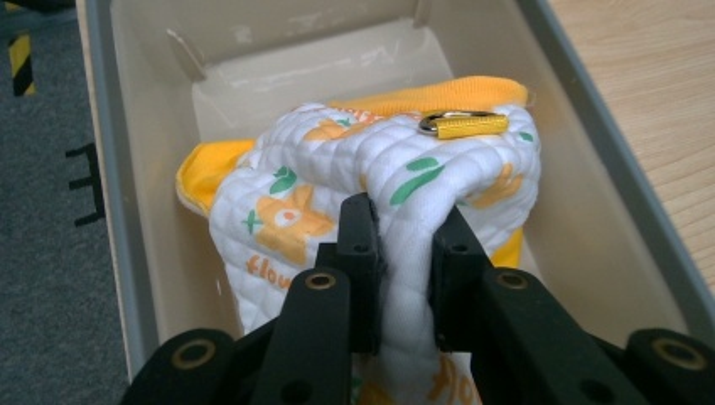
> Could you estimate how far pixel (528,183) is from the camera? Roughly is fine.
Somewhere near 12cm.
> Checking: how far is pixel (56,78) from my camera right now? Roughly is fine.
Close to 92cm.
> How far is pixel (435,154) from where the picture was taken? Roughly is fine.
Around 10cm.
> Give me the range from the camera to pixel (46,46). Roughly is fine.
Looks like 94cm.
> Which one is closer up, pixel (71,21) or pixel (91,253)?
Going with pixel (91,253).
